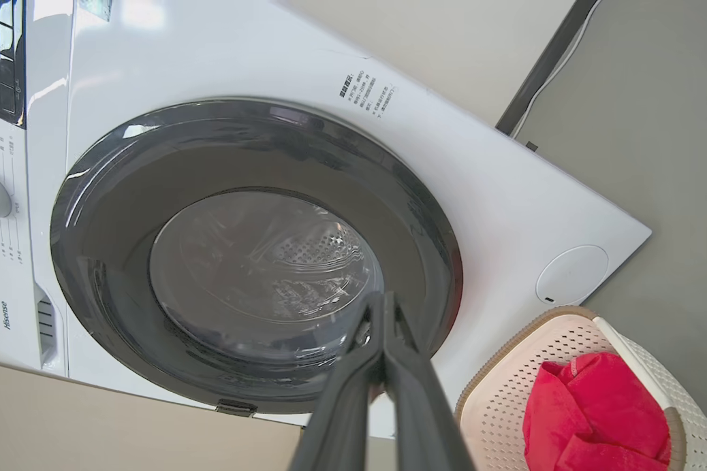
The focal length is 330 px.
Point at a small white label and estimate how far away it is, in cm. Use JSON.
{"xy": [366, 92], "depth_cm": 28.5}
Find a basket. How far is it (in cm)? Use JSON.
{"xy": [480, 407], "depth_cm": 43.4}
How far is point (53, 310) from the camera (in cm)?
37.5
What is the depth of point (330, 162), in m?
0.290
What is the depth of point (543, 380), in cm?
39.8
